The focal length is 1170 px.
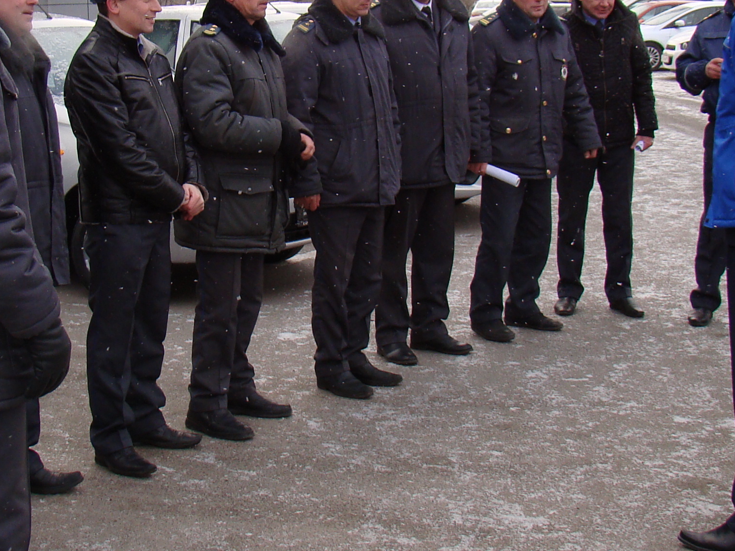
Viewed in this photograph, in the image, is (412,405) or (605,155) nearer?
(412,405)

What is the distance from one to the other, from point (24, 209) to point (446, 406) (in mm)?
3237

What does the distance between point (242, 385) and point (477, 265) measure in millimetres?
1916

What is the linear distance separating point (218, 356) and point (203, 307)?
0.22 meters

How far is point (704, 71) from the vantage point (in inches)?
266

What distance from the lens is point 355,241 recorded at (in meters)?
5.79

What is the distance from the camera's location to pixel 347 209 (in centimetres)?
567

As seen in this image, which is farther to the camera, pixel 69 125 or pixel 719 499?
pixel 69 125

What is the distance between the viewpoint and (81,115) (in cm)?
449

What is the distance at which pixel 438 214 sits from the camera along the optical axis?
251 inches

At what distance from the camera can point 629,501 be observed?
4430 mm

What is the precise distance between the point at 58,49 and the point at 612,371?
429cm

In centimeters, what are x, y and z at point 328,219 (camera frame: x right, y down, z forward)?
(-19, -27, 563)

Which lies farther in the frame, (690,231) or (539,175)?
(690,231)

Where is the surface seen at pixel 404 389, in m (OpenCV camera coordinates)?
(0.17, 0.54, 5.78)

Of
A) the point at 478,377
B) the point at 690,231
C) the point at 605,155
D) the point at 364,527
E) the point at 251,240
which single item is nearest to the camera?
the point at 364,527

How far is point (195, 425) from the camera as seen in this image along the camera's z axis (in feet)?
16.7

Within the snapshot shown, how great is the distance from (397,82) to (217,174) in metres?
1.56

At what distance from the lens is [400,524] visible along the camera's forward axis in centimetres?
418

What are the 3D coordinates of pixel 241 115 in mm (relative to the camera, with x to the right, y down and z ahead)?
(-533, -678, 4896)

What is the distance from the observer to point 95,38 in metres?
4.49

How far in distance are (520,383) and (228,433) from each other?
1577mm

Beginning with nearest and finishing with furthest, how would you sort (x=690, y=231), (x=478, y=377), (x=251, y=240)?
(x=251, y=240), (x=478, y=377), (x=690, y=231)
